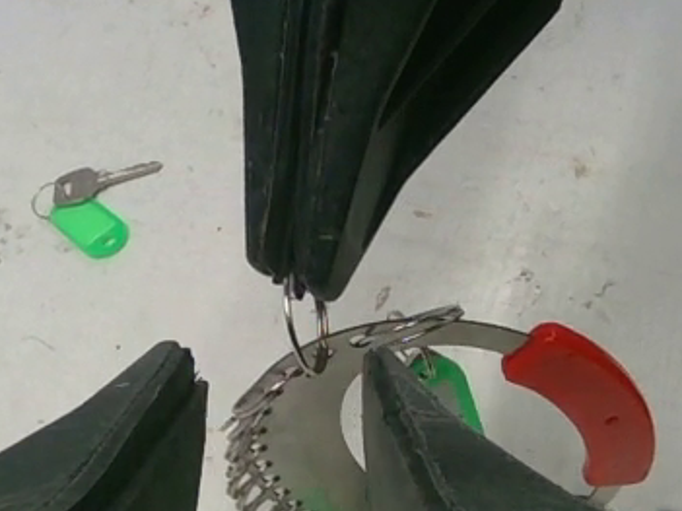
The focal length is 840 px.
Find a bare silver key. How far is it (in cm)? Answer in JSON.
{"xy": [76, 187], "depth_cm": 40.3}
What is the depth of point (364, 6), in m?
0.12
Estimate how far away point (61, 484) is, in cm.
8.3
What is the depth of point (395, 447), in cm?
9.7
